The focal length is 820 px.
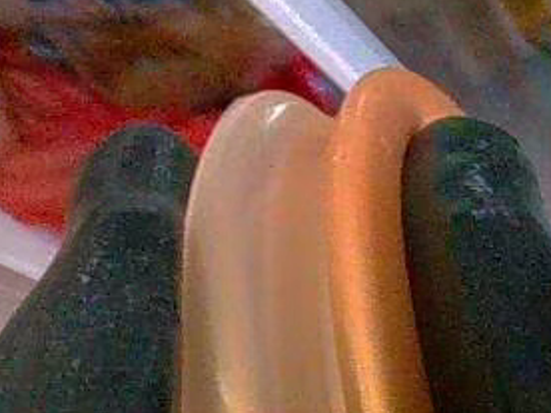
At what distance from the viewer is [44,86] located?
431 mm

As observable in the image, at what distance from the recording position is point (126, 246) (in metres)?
0.07

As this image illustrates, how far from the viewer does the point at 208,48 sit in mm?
438

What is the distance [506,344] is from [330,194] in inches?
1.01

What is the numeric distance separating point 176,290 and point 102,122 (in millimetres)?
371

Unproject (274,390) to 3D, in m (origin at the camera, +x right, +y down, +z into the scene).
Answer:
(0.000, 0.016, 0.072)

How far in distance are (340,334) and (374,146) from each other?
2.5cm

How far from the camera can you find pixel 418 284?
7.6 cm

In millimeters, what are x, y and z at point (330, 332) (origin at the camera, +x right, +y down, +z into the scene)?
(5, 11, 76)

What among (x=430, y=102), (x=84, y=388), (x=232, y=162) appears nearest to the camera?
(x=84, y=388)

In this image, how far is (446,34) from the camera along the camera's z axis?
0.55 metres

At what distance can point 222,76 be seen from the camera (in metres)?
0.45

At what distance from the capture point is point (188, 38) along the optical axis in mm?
434

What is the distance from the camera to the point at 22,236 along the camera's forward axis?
442 mm

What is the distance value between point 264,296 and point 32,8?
14.32 inches

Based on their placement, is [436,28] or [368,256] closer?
[368,256]

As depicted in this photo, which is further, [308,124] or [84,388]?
[308,124]

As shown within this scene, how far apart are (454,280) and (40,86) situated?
39.3 cm

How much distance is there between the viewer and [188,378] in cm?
7.4

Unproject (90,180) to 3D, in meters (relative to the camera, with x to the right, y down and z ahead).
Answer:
(-0.020, -0.003, 0.089)

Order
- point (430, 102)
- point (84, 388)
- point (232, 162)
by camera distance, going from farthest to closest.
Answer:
point (430, 102) > point (232, 162) > point (84, 388)

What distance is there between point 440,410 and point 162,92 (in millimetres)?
383

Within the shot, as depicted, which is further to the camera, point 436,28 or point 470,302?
point 436,28
